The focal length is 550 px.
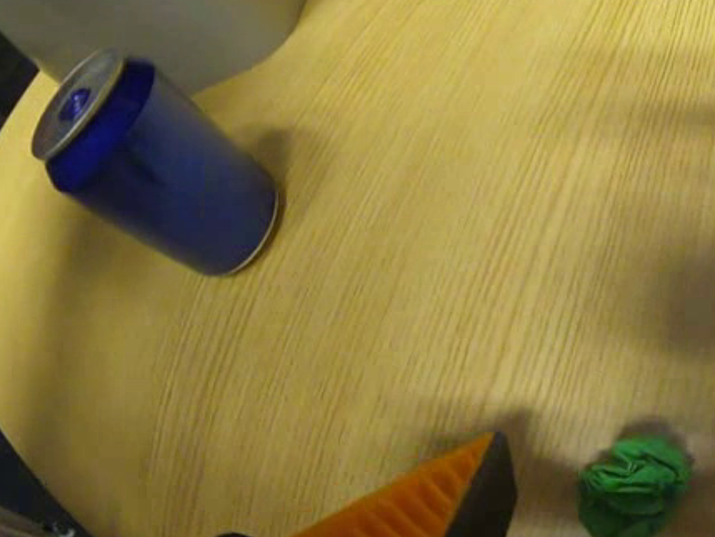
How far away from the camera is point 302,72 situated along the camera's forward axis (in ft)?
0.918

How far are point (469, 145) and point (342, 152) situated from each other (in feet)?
0.199

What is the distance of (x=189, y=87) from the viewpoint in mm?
317

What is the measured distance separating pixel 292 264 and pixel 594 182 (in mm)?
129

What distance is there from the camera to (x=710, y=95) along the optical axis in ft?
0.538

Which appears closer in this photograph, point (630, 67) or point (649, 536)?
point (649, 536)

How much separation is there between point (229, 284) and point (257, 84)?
0.437 ft

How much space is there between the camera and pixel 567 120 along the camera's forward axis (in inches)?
7.49

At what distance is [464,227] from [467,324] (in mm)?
41

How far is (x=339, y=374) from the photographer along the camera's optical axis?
0.654ft

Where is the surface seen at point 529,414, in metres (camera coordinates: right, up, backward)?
(0.051, -0.054, -0.160)

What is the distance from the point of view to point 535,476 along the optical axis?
0.153m

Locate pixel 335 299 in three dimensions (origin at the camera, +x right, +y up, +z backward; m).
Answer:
(-0.009, -0.013, -0.211)

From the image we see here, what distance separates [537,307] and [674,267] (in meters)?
0.049

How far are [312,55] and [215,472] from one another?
0.783 feet

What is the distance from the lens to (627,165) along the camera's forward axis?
6.76 inches

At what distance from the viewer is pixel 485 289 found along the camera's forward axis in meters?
0.182

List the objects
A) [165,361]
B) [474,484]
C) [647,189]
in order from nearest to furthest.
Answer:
[474,484] < [647,189] < [165,361]

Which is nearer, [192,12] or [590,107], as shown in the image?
[590,107]

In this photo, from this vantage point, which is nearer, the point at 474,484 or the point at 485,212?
the point at 474,484

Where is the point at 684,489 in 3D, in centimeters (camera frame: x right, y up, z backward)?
(8.7, -7.8, -12.4)

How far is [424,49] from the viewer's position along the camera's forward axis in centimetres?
24.3

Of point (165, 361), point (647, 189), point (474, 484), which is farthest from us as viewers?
point (165, 361)
